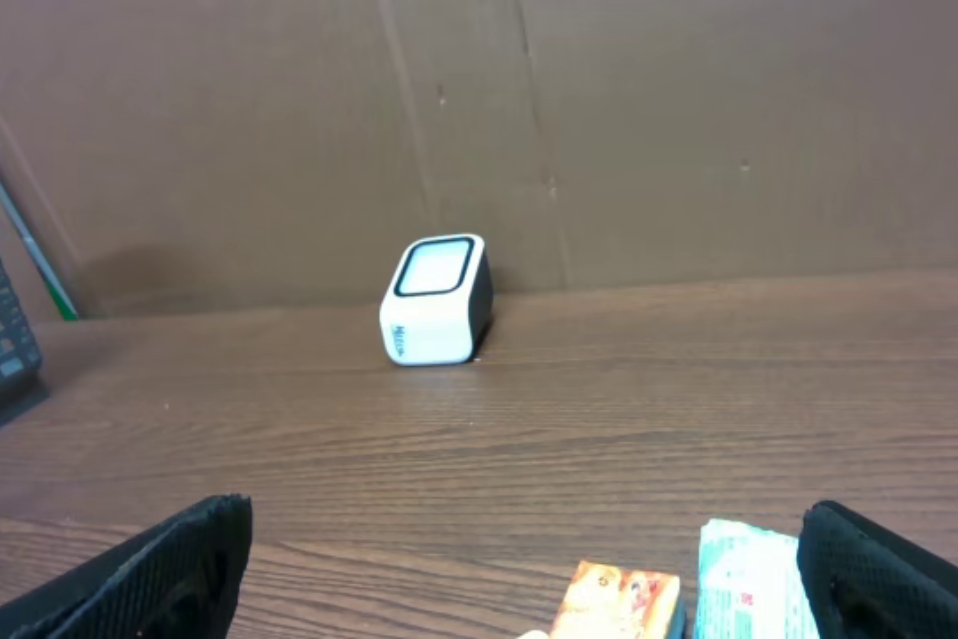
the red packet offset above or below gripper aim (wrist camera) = Down 15.3cm.
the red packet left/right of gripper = Right.
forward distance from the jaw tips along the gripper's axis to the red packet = 10.9cm.
